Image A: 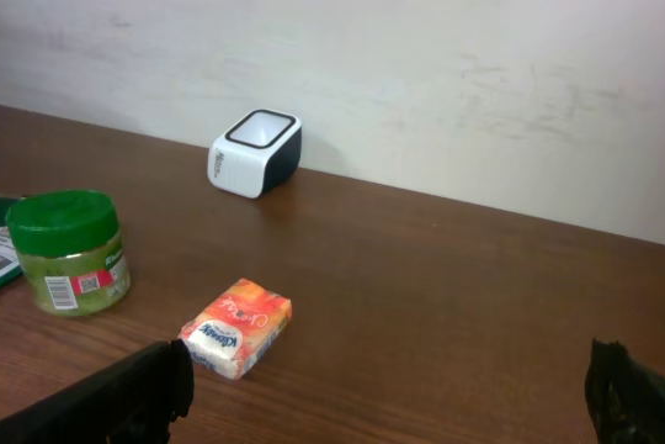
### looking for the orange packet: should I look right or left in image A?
left

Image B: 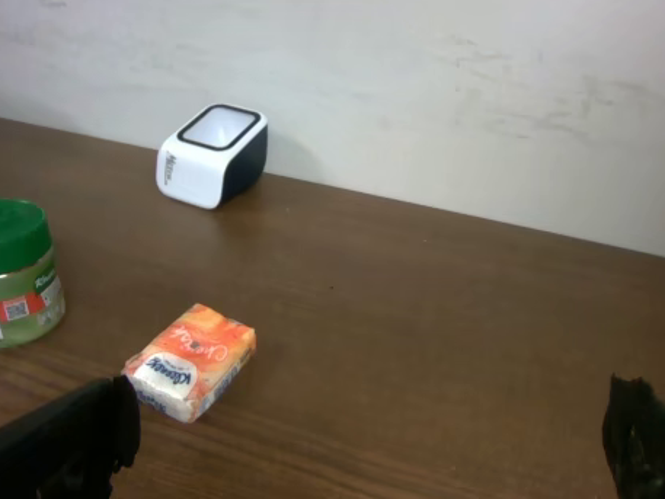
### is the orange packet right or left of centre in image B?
left

